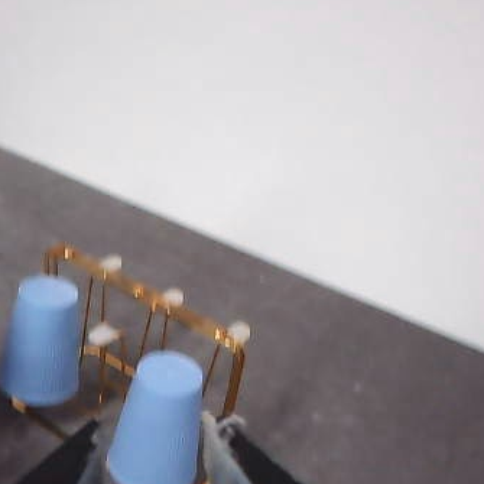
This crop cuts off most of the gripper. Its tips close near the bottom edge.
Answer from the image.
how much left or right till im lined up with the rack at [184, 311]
Right by 1.4 cm

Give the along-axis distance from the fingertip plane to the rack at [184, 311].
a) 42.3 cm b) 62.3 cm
a)

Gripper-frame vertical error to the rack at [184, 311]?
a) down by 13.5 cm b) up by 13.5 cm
a)

